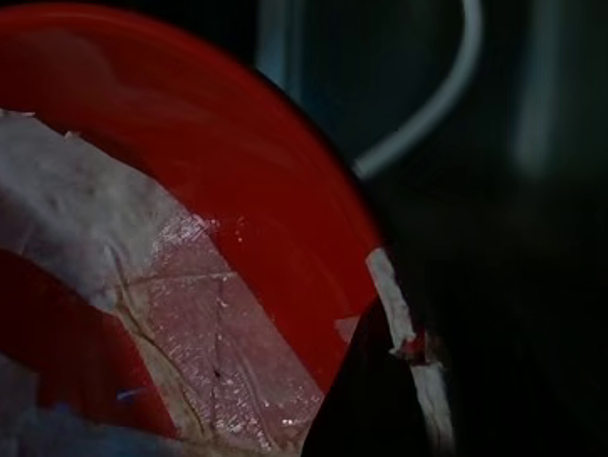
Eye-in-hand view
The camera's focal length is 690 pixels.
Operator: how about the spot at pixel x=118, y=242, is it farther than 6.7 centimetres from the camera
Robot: yes
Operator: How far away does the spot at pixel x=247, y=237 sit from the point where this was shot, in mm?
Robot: approx. 128 millimetres
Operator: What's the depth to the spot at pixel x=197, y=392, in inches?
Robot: approx. 5.5 inches
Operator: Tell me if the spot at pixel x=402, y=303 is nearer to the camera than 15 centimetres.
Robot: yes
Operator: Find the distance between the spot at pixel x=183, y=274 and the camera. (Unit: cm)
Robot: approx. 13.8 centimetres
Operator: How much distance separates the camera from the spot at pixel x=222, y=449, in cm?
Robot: approx. 13.8 centimetres
